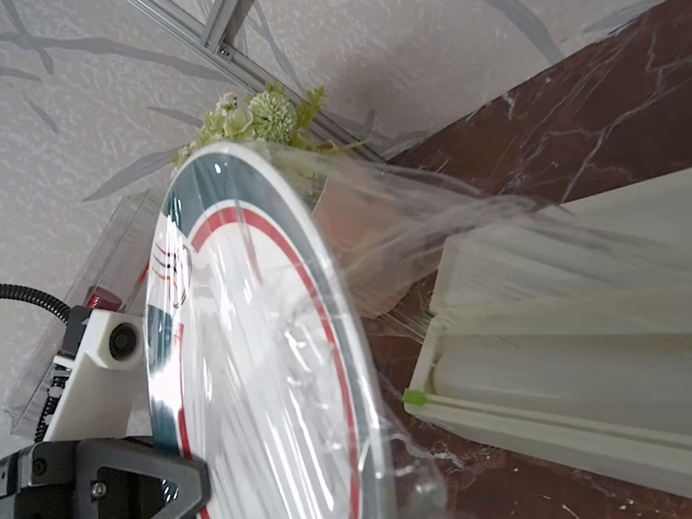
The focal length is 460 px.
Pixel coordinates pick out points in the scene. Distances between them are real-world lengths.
spatial distance the spot at x=631, y=89 to the spot at x=535, y=94:
14 centimeters
farther from camera (the spot at x=535, y=94 vs the spot at x=215, y=334):
the spot at x=535, y=94
shallower of the spot at x=191, y=97 and the spot at x=36, y=322:
the spot at x=36, y=322
